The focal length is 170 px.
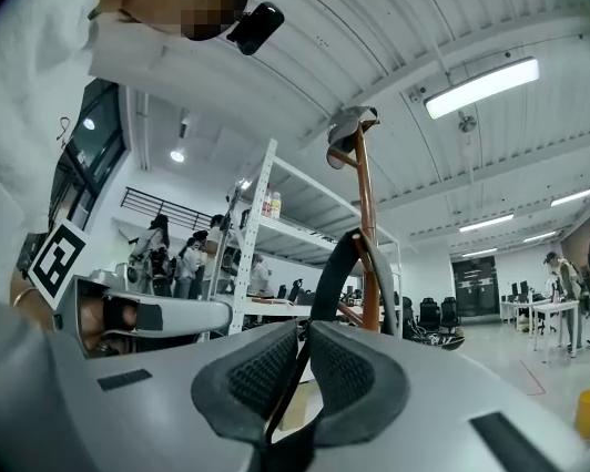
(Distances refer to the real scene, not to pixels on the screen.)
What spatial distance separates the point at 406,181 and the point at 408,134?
93.1cm

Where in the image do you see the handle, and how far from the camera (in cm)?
[332,268], 27.2 cm

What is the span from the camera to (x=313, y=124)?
1.728m

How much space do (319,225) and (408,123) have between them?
1.579 meters

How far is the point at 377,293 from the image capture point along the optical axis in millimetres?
299

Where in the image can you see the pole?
[365, 231]

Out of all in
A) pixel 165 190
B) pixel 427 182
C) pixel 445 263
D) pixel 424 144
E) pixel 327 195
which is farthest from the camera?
pixel 165 190

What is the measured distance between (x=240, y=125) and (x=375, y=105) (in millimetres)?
1478

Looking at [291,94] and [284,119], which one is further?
[284,119]

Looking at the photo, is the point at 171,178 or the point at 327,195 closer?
the point at 327,195

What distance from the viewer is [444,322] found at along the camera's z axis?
347.7cm

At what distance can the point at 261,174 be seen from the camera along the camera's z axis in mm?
873

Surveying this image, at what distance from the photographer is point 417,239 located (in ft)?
12.810

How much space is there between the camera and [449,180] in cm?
201.0

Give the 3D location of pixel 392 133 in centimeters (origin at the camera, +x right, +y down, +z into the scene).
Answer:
(115.1, -123.2, 164.1)

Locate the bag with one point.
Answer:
[298,409]

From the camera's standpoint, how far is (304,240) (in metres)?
0.981

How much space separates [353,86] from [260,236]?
5.442ft

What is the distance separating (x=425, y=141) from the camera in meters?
1.597

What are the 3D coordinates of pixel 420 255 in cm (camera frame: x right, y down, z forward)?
(413.1, 63.5, 468.5)
